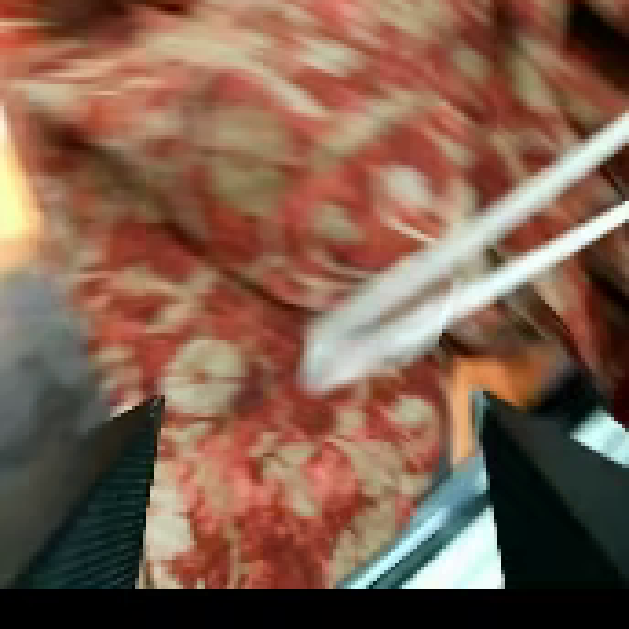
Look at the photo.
- Distance between the surface at (173,418) and the surface at (12,104) please
[meters] Use a full sentence.
- The distance of the surface at (173,418) from the surface at (12,104) is about 0.174 metres.
- Camera-to-surface at (173,418) range in meters? Use a full sentence.
- Along the camera's viewing axis, the surface at (173,418) is 0.436 metres out.
- How far away from the viewer does the surface at (418,27) sit in meters? Use a full sentence.
- The distance from the camera to the surface at (418,27) is 0.424 metres.
- how far is it the surface at (418,27) to the surface at (521,371)
[meters] Use a full sentence.
- Measured in 3D, the distance from the surface at (418,27) to the surface at (521,371) is 0.204 metres.
- Guess how far the surface at (521,371) is from the lens. [meters] Use a full sentence.
- The range from the camera to the surface at (521,371) is 0.510 metres.
